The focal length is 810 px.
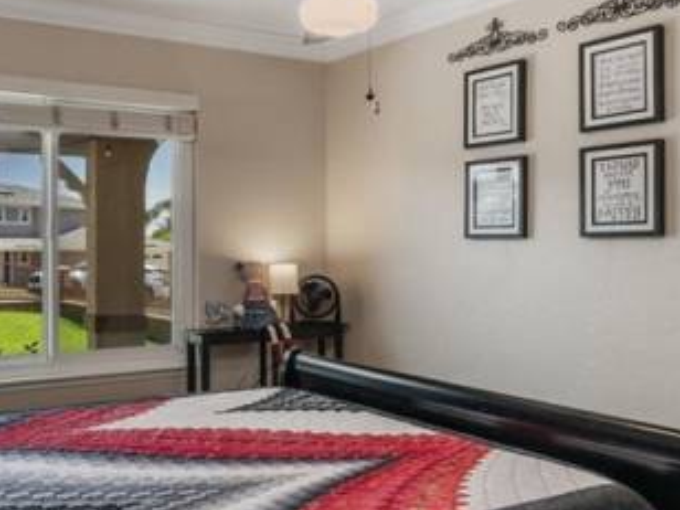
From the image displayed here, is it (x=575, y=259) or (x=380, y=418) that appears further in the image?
(x=575, y=259)

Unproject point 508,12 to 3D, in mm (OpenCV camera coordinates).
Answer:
(766, -1148, 3967)

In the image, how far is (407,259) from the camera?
4.48 m

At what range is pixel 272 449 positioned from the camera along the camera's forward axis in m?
2.20

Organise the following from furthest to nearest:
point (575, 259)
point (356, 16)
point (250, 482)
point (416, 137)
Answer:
point (416, 137) → point (575, 259) → point (356, 16) → point (250, 482)

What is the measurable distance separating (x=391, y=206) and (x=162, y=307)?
1.41m

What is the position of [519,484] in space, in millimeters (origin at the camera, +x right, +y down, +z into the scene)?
(389, 517, 1933)

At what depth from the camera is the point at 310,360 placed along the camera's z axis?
10.3 ft

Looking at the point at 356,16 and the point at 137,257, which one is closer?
the point at 356,16

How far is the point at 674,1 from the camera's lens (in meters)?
3.38

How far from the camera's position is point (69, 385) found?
4053 millimetres

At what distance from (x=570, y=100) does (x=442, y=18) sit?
897mm

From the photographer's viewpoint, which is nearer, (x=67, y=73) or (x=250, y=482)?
(x=250, y=482)

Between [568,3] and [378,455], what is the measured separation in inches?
95.5

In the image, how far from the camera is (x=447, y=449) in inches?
87.9

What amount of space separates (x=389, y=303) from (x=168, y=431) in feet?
7.88

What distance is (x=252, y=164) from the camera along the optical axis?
470 centimetres

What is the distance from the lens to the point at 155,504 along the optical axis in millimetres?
1712

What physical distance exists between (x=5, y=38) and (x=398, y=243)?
7.65 ft

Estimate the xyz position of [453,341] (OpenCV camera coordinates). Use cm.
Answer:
(54, 43, 424)

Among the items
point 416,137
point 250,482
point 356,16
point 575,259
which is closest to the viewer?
point 250,482

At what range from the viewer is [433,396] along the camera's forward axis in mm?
2638

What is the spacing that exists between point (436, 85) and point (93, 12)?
1816mm
